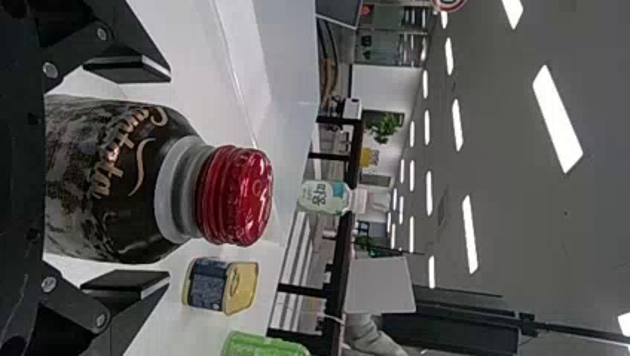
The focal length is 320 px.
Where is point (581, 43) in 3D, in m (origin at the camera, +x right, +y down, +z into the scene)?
(2.314, -1.161, 2.769)

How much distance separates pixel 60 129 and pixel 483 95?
525.4cm

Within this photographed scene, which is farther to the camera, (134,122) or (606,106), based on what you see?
(606,106)

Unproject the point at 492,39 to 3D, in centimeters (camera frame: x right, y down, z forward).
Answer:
(256.1, -199.6, 461.0)

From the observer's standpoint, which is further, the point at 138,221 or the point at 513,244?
the point at 513,244

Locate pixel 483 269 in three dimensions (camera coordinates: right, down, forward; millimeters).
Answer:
(2008, 1107, 3815)

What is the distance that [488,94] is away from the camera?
4447 mm

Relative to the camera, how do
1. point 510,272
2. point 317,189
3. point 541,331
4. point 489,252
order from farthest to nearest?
point 489,252, point 510,272, point 541,331, point 317,189

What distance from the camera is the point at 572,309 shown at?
7.839 ft

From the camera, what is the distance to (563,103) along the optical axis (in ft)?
9.418

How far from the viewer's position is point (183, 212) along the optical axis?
11.3 cm

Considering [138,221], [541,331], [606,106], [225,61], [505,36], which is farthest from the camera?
[505,36]

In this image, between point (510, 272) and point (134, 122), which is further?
point (510, 272)

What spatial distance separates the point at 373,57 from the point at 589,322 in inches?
271.53

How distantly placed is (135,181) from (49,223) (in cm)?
3.2

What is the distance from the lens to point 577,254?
2.434 metres

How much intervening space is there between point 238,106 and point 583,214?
3090 millimetres

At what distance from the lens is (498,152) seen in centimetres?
391.3

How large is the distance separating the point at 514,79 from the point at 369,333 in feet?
12.122

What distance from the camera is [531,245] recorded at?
300.0cm

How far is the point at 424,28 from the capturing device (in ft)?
24.268

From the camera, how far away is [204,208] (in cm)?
11.2

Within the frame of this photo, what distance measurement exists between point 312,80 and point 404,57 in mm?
7885
